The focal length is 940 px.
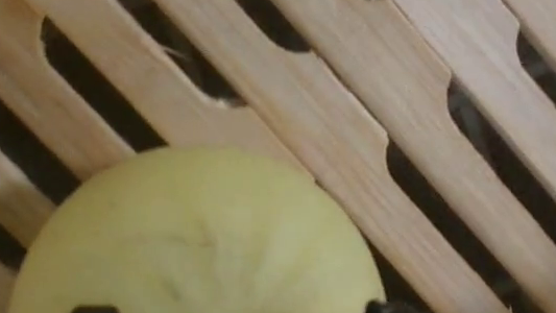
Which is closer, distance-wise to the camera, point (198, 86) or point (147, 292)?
point (147, 292)

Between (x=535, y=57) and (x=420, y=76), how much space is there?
0.02m

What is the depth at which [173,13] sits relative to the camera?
14.4 cm

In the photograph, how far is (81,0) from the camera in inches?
5.50

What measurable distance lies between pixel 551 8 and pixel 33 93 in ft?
0.28

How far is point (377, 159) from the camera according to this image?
155 mm

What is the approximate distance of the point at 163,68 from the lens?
0.475 feet

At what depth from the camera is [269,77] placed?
149mm

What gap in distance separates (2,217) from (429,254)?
7.0 centimetres

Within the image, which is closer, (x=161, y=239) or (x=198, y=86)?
(x=161, y=239)

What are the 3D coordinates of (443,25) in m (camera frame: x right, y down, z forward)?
(0.026, -0.021, 0.153)

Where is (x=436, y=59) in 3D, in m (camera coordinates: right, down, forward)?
(0.025, -0.016, 0.154)

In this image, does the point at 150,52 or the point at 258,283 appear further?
the point at 150,52

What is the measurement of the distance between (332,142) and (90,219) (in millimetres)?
45

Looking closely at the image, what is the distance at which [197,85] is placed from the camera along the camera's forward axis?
0.15m

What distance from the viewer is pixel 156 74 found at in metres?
0.14

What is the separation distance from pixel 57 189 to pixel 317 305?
4.9cm

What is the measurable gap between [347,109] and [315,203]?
0.077 feet

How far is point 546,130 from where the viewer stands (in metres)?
0.16

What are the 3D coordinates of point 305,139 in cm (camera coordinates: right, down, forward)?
(0.4, -0.3, 15.2)

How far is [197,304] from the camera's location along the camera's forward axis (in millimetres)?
118
